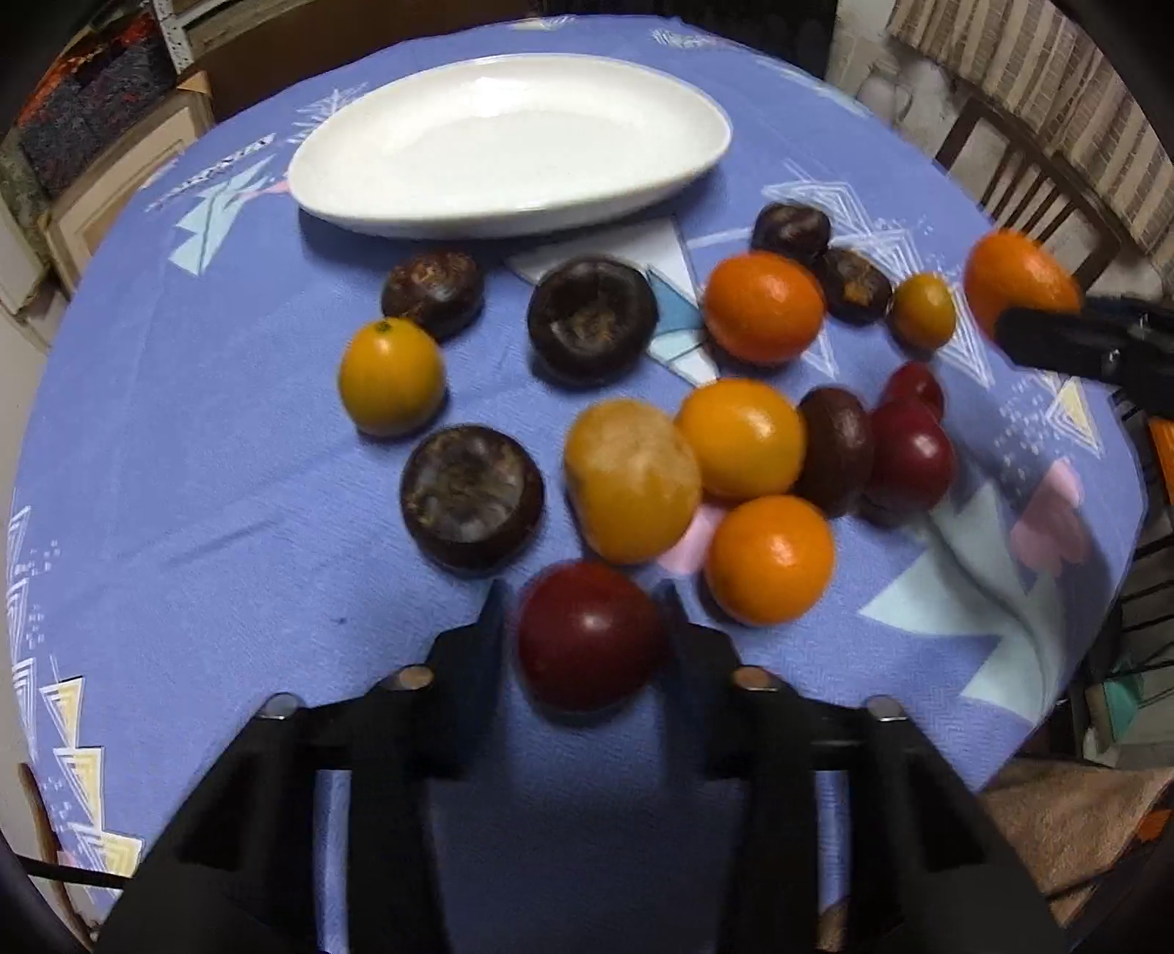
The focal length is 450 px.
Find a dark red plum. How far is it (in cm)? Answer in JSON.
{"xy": [588, 643], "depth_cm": 9.4}
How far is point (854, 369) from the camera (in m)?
0.162
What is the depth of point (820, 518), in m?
0.112
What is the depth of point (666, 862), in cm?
9.5
